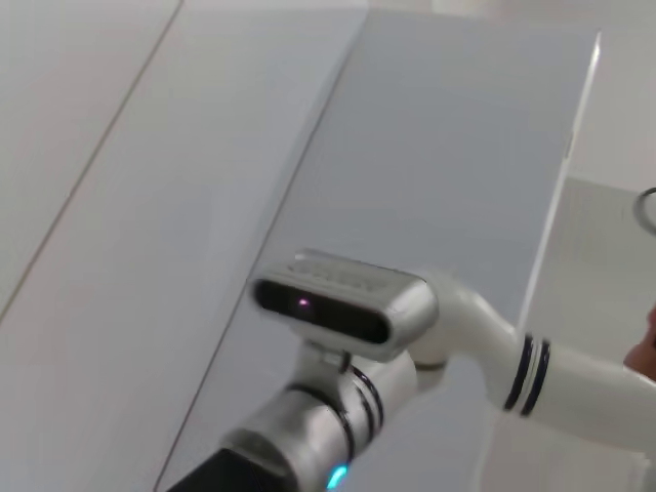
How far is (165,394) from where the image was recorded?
2.685ft

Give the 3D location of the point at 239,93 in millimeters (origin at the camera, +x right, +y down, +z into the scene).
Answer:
(-104, -198, 798)

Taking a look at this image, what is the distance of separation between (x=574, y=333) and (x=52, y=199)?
5.474ft

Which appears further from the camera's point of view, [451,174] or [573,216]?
[573,216]

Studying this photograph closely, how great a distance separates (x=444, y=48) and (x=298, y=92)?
267mm

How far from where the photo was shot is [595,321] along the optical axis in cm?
187.3

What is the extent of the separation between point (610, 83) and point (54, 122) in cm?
205.6

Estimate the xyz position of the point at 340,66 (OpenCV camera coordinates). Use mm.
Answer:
(33, -312, 1068)

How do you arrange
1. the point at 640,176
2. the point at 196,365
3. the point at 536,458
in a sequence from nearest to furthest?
the point at 196,365
the point at 536,458
the point at 640,176

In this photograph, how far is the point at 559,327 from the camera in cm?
189.1

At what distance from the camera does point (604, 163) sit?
2044 millimetres

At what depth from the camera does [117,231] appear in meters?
0.653

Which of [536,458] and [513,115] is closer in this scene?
[513,115]

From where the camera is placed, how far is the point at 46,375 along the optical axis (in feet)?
2.002

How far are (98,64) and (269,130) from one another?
1.139ft

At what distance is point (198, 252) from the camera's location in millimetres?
804

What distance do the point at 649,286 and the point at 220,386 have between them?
1492 millimetres

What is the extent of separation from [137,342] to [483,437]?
17.24 inches

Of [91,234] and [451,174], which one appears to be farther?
[451,174]

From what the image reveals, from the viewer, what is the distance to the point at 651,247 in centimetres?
192.5

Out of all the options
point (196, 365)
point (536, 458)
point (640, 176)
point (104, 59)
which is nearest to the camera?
point (104, 59)

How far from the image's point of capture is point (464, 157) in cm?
94.0

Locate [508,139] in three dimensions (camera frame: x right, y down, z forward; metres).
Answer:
(0.279, -0.162, 0.933)
